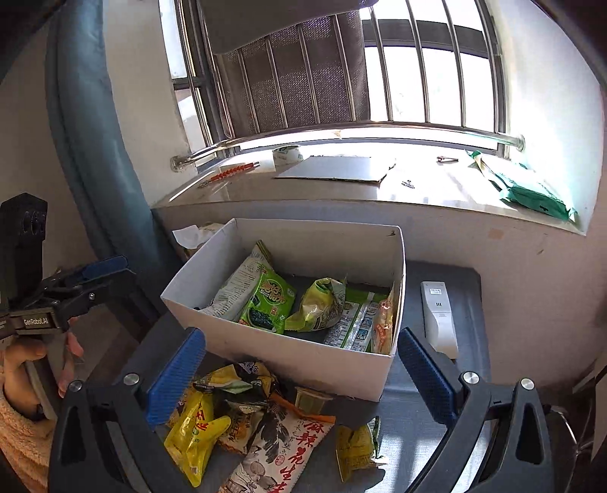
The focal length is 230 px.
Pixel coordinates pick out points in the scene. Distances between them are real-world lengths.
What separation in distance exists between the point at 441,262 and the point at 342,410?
32.7cm

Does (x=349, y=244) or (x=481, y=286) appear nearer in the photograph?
(x=349, y=244)

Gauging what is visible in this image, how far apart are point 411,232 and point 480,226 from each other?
5.38 inches

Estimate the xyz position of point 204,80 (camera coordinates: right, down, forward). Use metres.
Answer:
(-0.432, -0.829, 0.759)

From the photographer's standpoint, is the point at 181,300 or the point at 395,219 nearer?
the point at 181,300

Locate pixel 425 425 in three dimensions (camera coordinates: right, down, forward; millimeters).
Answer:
(146, 189, 190)

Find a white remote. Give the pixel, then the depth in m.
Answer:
(438, 315), 0.284 m

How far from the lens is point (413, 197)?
1.222ft

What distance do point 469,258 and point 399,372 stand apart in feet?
0.876

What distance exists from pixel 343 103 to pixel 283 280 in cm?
65.0

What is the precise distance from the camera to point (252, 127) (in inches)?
32.50

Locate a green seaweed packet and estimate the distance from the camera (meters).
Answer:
[268, 303], 0.347 meters

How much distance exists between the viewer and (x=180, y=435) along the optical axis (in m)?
0.172

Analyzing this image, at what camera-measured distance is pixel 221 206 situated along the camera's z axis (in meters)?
0.516

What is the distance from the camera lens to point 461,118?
0.506m

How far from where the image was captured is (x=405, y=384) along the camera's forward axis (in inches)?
9.45

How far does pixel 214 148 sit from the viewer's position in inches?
34.21

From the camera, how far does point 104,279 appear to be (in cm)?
12.5

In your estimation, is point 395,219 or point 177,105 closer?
point 395,219
